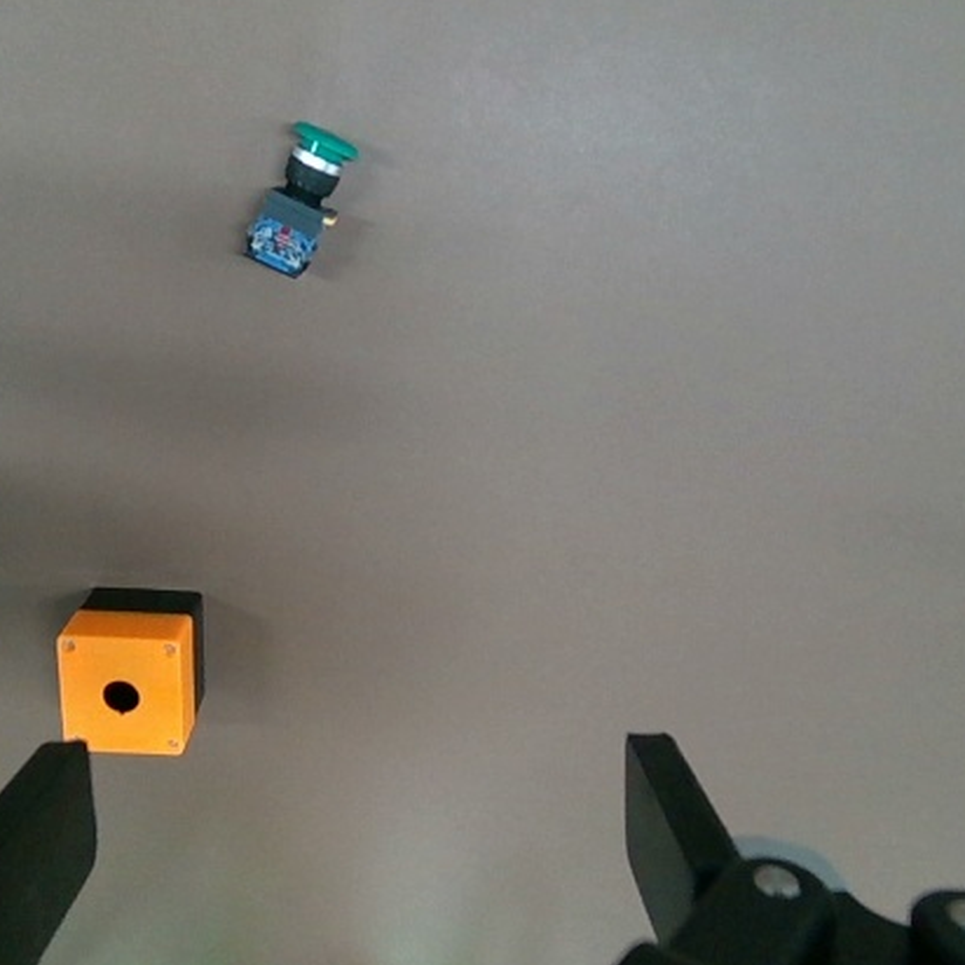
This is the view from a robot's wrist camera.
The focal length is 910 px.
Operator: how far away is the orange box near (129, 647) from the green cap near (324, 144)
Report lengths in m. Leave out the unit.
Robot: 0.306
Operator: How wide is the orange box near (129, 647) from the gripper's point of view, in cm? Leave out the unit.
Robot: 8.1
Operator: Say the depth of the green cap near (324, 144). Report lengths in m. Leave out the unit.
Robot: 0.479
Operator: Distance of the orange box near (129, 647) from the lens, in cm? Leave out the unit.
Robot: 52.6
